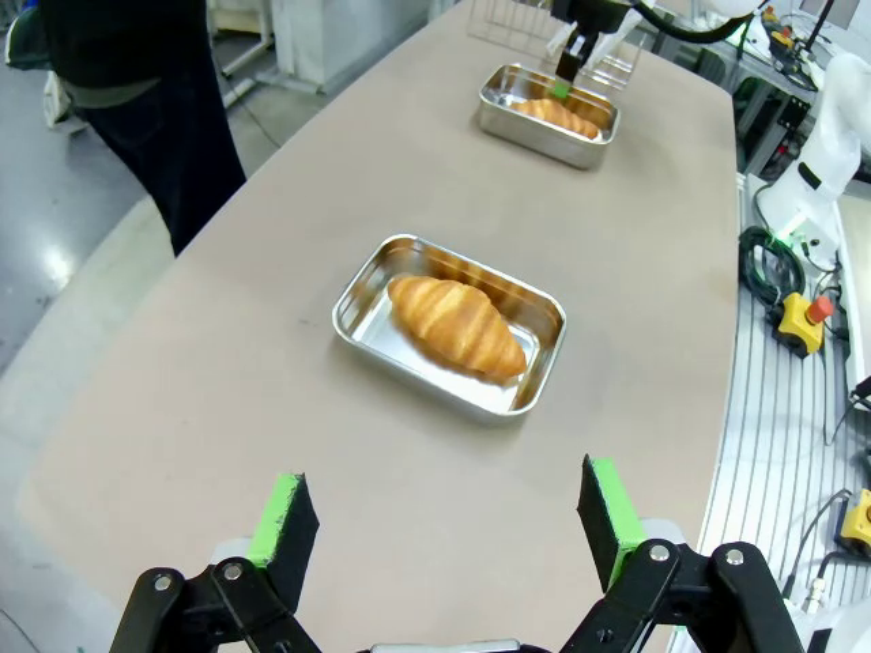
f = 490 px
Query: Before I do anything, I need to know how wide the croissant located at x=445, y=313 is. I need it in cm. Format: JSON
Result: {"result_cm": 7.1}
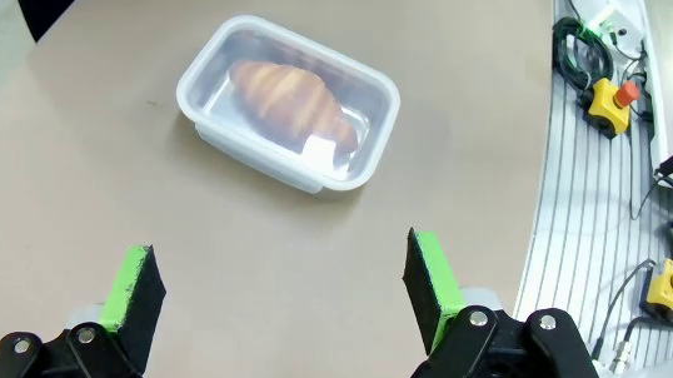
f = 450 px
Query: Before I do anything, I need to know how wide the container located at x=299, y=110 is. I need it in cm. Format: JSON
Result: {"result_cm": 20.6}
